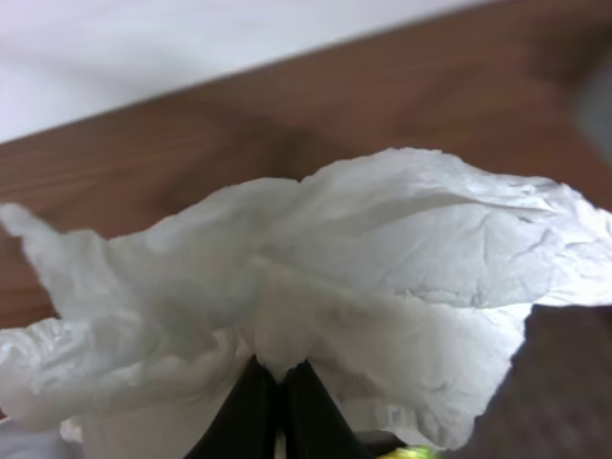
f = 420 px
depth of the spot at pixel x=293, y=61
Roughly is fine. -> 37 cm.
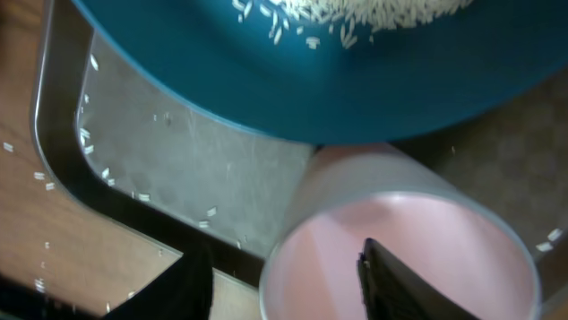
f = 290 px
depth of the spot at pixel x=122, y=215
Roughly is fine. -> 18 cm.
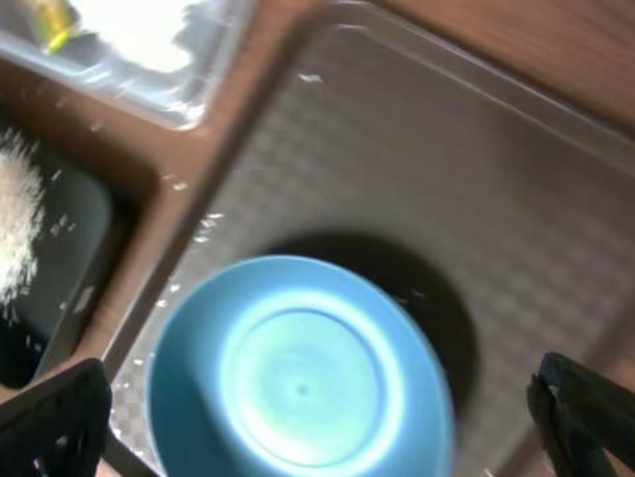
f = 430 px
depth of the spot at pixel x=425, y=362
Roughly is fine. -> 28 cm.
